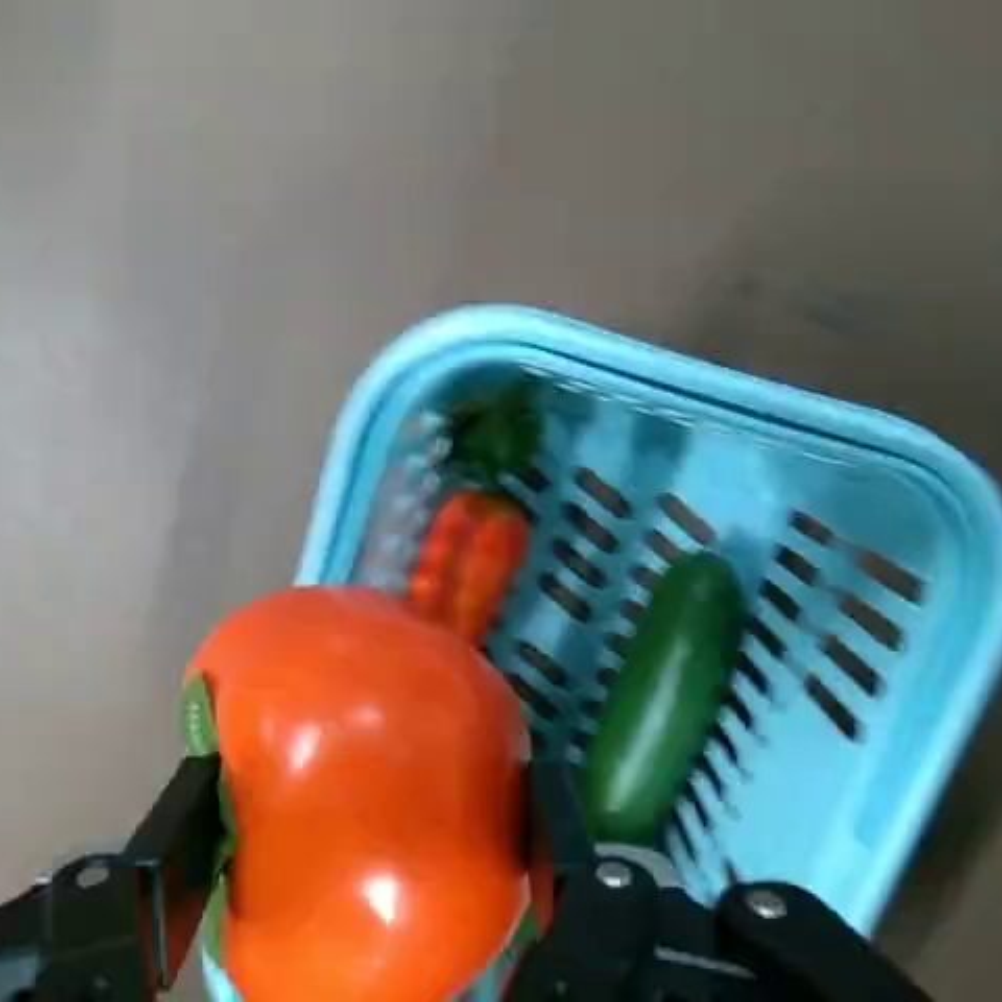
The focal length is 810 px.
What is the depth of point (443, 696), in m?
0.147
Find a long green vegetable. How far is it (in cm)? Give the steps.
Position in the image: (662, 692)
Edge pixels: (615, 682), (716, 722)
Size in the image = sqrt((716 - 615)^2 + (722 - 682)^2) = 109 px
Real size: about 4.6 cm
Distance = focal length * real size / size in the image = 810 * 4.6 / 109 = 34.2 cm
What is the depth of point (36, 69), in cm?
37.6
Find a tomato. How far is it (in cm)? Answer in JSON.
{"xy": [358, 781], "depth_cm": 13.5}
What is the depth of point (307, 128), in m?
0.366
